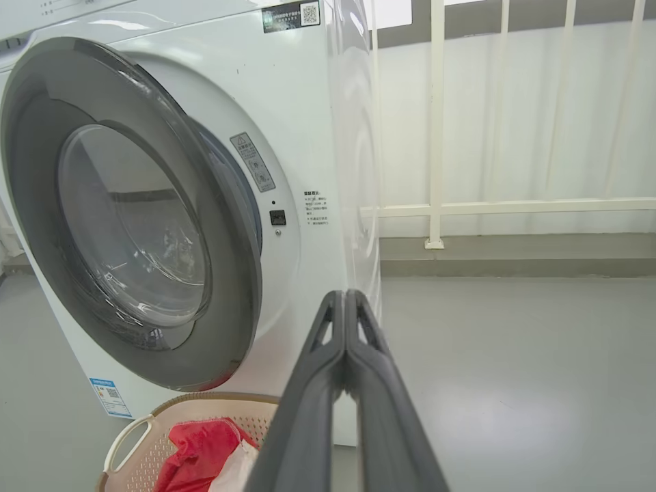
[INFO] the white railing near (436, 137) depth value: 108.1 cm
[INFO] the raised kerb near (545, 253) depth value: 116.8 cm
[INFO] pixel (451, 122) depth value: 113.4 cm
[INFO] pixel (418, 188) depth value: 121.8 cm
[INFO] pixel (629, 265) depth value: 109.4 cm
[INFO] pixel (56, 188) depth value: 49.3 cm
